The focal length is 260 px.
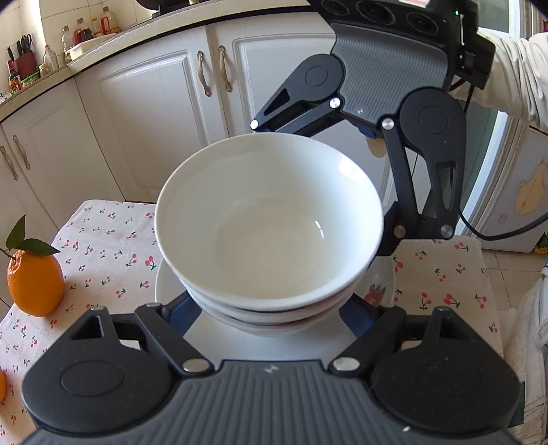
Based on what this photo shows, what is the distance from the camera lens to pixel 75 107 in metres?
0.71

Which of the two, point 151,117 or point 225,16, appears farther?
point 151,117

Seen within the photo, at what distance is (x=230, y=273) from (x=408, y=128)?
0.433 ft

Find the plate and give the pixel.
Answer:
(171, 290)

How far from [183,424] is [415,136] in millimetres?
158

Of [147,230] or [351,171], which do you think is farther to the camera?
[147,230]

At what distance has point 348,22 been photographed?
4.55 inches

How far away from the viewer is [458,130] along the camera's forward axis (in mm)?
104

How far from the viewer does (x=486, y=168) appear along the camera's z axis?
389 millimetres

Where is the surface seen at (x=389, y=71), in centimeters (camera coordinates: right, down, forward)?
(7.4, -9.9, 12.3)

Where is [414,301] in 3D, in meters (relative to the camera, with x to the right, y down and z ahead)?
(0.126, 0.064, 0.194)

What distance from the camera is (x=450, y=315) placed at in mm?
80

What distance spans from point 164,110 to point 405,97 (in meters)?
0.80

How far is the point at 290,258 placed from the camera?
14.6 cm

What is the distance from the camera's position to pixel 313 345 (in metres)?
0.17

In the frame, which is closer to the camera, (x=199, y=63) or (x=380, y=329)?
(x=380, y=329)

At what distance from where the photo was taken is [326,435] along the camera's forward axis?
1.41 inches

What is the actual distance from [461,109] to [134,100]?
0.92 meters
